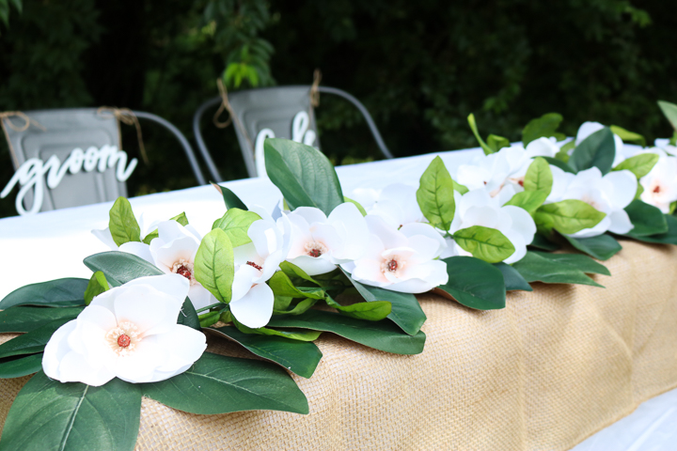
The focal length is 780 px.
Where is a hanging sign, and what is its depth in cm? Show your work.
Position in the image: (295, 136)
Edges: (254, 158), (309, 122)
Size in pixels = √((309 - 254)² + (158 - 122)²) = 66 px
Real size ≈ 15.4 cm
Distance = focal length · real size / size in pixels = 780 · 15.4 / 66 = 182.0 cm
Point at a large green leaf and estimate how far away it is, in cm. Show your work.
Position in the image: (228, 388)
Edges: (142, 386), (302, 392)
Size in pixels = √((302 - 142)² + (392 - 386)²) = 160 px
Real size ≈ 15.3 cm
Distance = focal length · real size / size in pixels = 780 · 15.3 / 160 = 74.6 cm
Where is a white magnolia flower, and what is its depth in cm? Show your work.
Position in the image: (127, 336)
Edges: (42, 365), (176, 319)
Size in pixels = √((176 - 42)² + (365 - 319)²) = 142 px
Real size ≈ 13.4 cm
Distance = focal length · real size / size in pixels = 780 · 13.4 / 142 = 73.6 cm
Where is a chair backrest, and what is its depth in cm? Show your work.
Position in the image: (274, 121)
Edges: (195, 131), (366, 110)
Size in pixels = √((366 - 195)² + (131 - 110)²) = 172 px
Real size ≈ 40.4 cm
Distance = focal length · real size / size in pixels = 780 · 40.4 / 172 = 183.2 cm
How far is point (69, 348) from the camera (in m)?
0.739
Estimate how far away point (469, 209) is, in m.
0.863
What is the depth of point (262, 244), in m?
0.782
